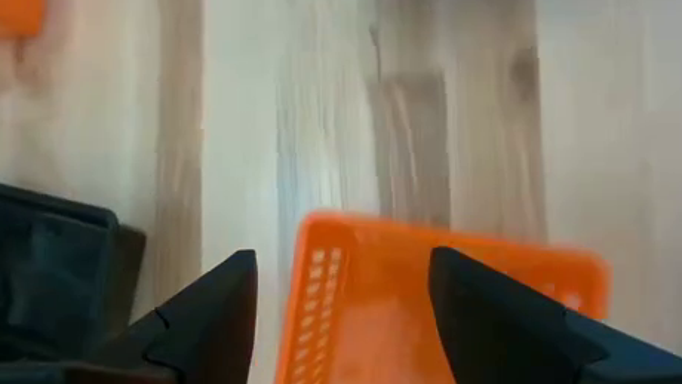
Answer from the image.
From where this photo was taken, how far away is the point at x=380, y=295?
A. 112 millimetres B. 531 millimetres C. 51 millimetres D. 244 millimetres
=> D
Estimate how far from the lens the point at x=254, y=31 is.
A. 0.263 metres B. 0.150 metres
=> A
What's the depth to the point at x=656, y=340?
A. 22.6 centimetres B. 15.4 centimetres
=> A
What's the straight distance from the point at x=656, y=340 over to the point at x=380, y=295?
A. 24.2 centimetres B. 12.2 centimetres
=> B
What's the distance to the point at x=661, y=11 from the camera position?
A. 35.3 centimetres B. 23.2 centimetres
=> B
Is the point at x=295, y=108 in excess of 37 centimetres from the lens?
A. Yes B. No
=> B
